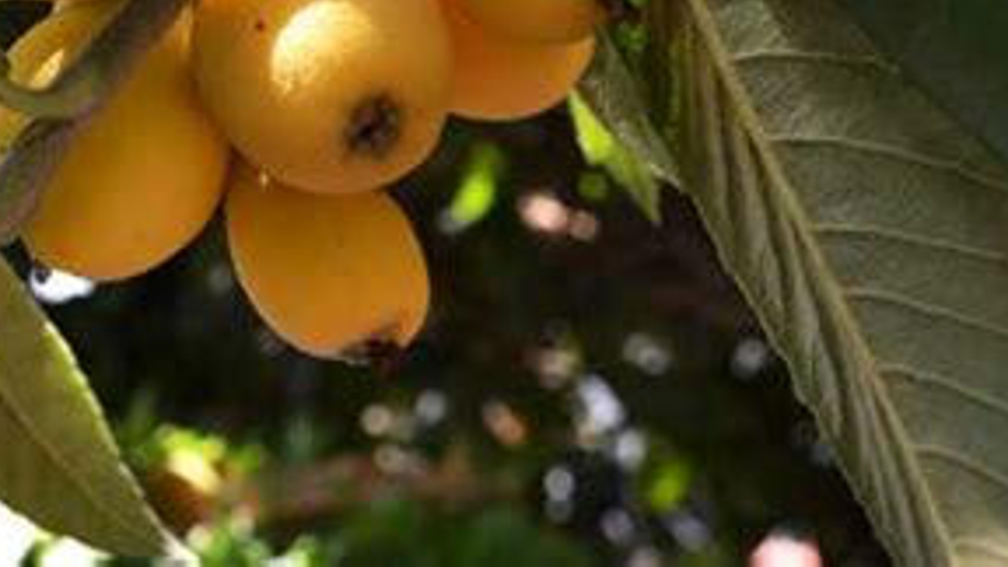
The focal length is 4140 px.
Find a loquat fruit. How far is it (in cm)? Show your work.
Pixel: (113, 155)
Endpoints: (71, 8), (148, 267)
Span in pixels = sqrt((148 - 71)**2 + (267 - 8)**2) = 270 px
Actual span ~ 4.0 cm
Distance from the camera = focal length * actual span / span in pixels = 4140 * 4.0 / 270 = 61.3 cm
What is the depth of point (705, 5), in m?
0.65
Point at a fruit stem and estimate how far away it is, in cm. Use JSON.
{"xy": [19, 176], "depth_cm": 59.7}
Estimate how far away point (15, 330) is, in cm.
67.2
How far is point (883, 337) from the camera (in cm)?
63.5
